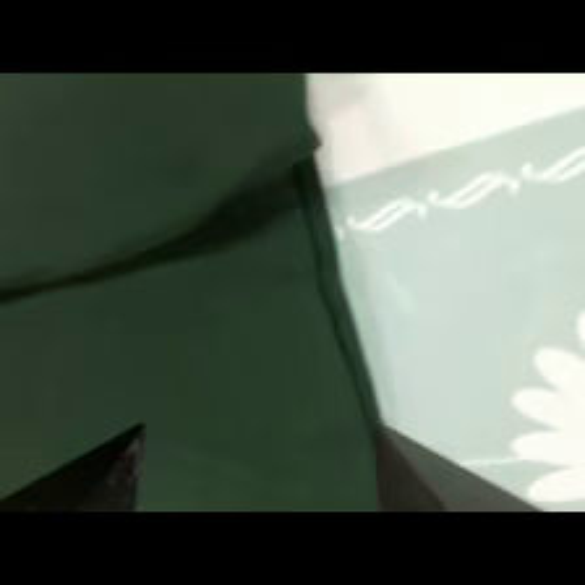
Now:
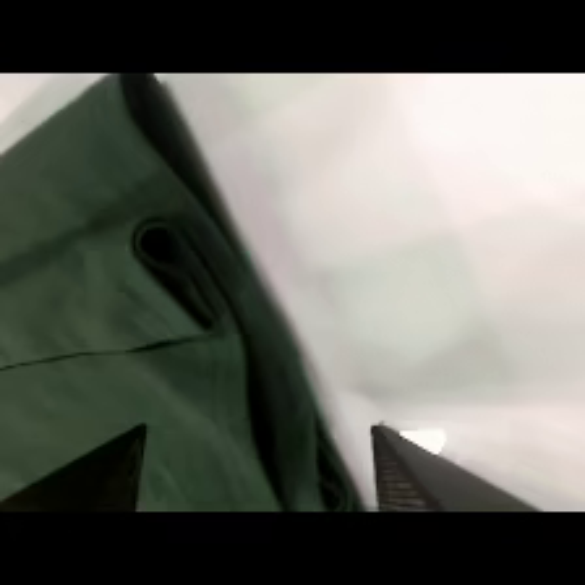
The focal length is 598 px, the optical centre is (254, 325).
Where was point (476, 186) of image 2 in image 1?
out of view
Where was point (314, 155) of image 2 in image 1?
out of view
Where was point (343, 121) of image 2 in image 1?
out of view
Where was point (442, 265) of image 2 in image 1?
out of view
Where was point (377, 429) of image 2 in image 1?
on the gripper
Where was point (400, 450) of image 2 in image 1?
on the gripper
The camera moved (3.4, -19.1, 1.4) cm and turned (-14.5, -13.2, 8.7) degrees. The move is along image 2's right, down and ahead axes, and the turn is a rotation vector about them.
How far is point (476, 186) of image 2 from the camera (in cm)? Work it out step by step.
Same point in image 1: out of view, so can't triangulate
Estimated depth ≈ 13.5 cm
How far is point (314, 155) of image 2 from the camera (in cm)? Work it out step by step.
Same point in image 1: out of view, so can't triangulate
Estimated depth ≈ 15.3 cm
